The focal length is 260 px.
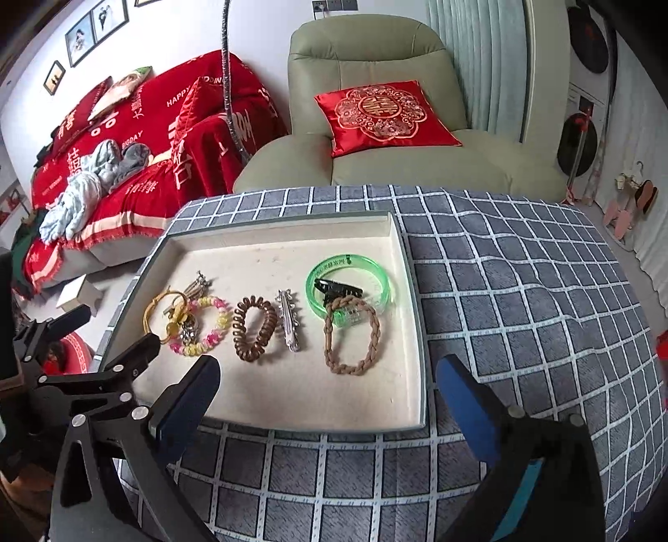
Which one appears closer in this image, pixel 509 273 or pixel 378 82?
pixel 509 273

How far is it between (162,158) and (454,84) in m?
1.473

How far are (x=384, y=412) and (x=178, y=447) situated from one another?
0.142 meters

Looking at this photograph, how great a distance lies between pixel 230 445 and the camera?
15.8 cm

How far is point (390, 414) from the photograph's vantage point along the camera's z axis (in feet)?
0.536

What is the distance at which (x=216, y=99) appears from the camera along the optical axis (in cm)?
77.7

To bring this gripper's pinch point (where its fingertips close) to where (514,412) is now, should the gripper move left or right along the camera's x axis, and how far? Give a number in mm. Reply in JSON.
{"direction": "right", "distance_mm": 61}

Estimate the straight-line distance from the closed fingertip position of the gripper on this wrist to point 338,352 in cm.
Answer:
7.3

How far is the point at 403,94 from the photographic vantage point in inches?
27.40

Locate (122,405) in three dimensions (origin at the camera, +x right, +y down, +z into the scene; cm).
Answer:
(-10.3, 6.1, 8.8)

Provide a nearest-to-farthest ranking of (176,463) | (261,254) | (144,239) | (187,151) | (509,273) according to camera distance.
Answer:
(176,463) → (509,273) → (261,254) → (187,151) → (144,239)

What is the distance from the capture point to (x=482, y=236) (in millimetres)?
268

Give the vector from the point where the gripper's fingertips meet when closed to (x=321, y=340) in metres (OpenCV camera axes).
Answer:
(-0.006, 0.009, 0.078)

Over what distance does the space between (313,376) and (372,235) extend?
0.165m

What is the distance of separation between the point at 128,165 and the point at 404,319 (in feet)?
5.006

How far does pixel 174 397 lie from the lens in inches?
2.85

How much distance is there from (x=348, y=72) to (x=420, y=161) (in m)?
0.611

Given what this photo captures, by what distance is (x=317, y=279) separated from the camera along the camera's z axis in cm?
23.0

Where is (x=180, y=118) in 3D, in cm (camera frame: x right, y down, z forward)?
(-58.0, -65.7, 73.2)

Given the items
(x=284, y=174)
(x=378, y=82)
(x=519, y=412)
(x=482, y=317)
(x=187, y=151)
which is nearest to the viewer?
(x=519, y=412)

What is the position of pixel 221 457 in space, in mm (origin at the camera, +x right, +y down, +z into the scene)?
(-81, 133, 152)

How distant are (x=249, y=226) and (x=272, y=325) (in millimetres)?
131

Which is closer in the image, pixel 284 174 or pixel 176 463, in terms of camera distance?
pixel 176 463

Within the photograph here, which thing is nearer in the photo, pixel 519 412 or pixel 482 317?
pixel 519 412

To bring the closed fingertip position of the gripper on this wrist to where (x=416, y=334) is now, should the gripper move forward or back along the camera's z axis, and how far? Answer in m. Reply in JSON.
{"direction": "forward", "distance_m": 0.041}

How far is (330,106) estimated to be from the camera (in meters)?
0.758

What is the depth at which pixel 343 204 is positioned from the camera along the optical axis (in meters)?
0.339
